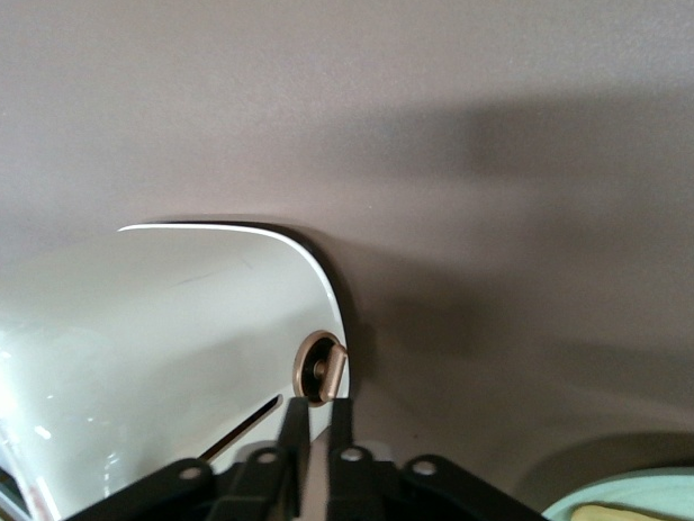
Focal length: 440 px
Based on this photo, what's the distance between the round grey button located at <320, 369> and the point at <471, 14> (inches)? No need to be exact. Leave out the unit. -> 7
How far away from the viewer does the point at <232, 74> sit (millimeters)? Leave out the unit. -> 254
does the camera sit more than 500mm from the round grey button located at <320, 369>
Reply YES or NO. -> NO
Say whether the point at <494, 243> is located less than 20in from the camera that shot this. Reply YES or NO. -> YES
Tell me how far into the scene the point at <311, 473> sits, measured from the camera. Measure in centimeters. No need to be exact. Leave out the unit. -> 33
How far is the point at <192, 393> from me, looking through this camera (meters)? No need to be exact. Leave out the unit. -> 0.17
